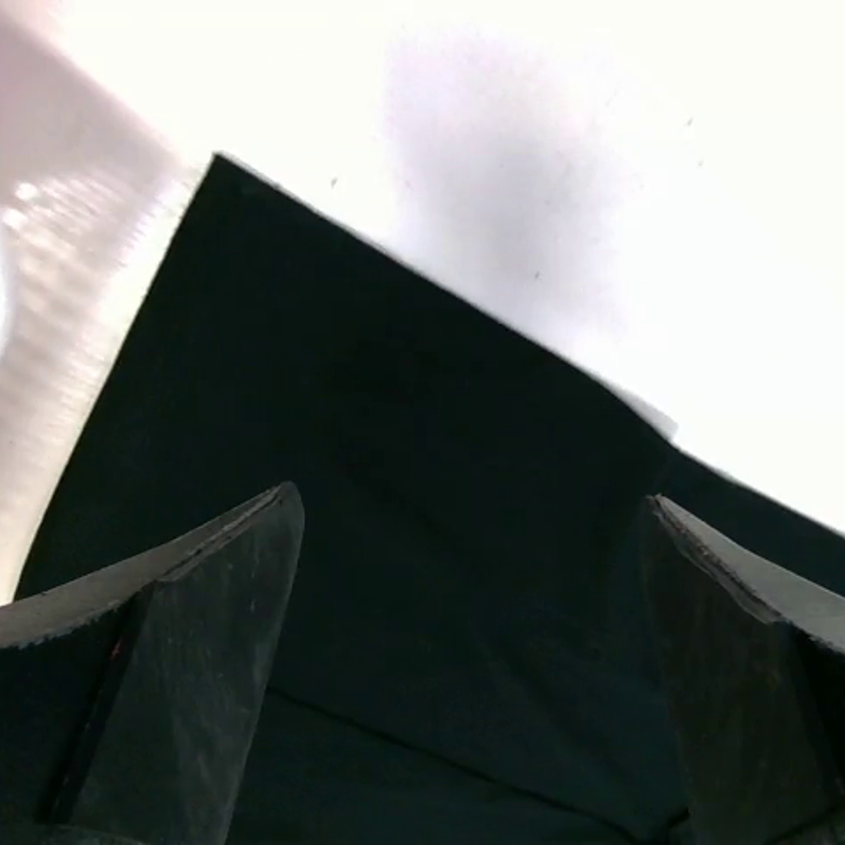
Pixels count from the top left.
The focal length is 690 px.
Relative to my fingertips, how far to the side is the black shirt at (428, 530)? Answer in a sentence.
For the fingers to line up with the black shirt at (428, 530), the hand should shift 2.6 cm to the left.
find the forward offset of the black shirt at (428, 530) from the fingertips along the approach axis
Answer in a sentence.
The along-axis distance from the fingertips to the black shirt at (428, 530) works out to 8.3 cm.
